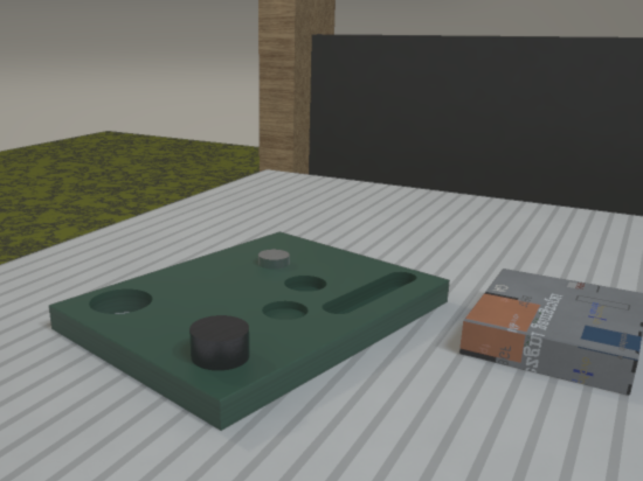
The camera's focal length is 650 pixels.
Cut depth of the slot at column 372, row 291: 11 mm
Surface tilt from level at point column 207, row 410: 90°
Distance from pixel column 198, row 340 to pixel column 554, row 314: 196 mm
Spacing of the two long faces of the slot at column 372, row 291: 19 mm
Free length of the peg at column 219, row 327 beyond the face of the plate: 16 mm
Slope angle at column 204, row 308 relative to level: 0°
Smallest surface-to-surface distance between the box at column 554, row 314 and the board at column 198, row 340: 27 mm
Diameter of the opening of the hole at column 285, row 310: 27 mm
